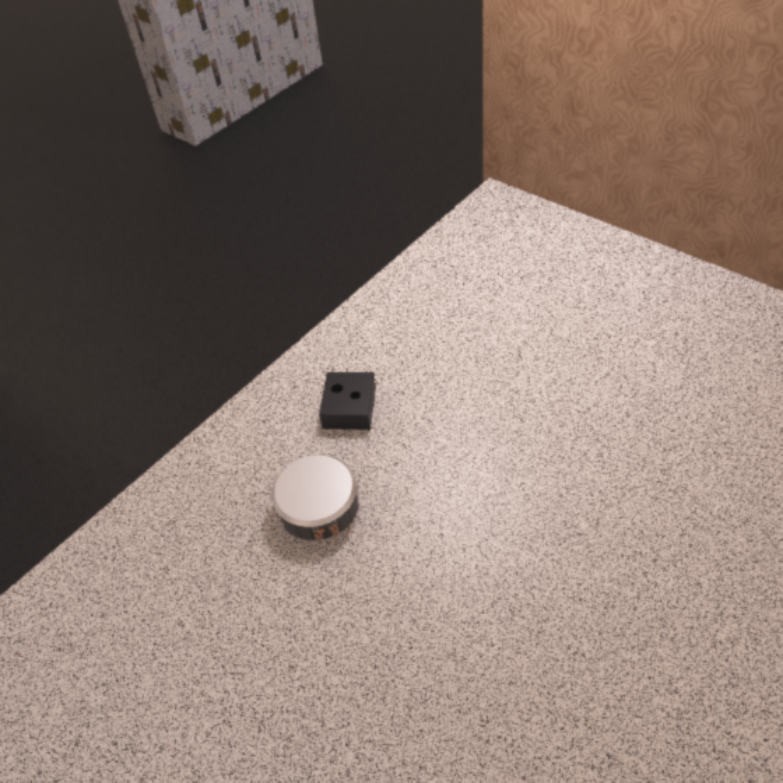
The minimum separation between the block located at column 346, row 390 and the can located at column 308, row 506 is 6 cm.
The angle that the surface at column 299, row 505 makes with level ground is 0°.
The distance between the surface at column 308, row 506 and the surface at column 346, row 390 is 16 cm.
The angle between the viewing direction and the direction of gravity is 41°.
